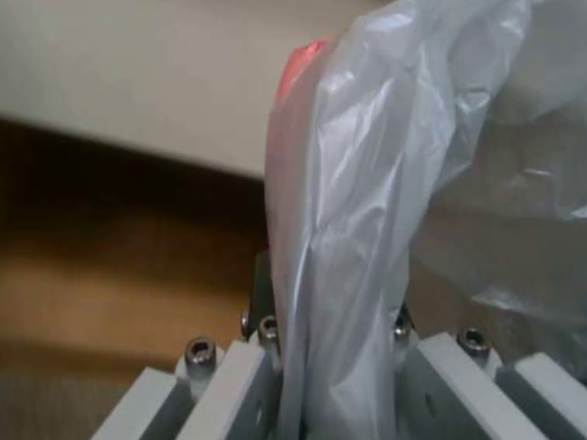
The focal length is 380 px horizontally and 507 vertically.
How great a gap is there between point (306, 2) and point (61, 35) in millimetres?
178

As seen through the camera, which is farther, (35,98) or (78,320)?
(78,320)

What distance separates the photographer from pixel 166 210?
593 millimetres

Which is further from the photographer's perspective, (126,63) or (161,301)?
(161,301)

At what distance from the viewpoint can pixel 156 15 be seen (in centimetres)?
26.8

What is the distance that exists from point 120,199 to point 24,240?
13.5 centimetres

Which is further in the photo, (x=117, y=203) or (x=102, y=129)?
(x=117, y=203)

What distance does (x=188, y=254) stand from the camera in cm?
55.4

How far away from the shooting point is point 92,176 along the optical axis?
59.1 cm

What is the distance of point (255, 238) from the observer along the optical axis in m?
0.617

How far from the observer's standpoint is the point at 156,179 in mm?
632

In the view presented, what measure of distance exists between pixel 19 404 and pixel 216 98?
364mm

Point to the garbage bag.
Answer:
[411,185]

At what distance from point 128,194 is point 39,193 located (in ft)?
0.393

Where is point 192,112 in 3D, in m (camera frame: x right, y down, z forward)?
(-0.082, -0.066, 0.307)

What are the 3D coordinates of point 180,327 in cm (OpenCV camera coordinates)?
(-14.3, 10.3, 48.0)

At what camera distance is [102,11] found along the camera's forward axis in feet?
0.862

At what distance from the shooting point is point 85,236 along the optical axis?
51.6 centimetres
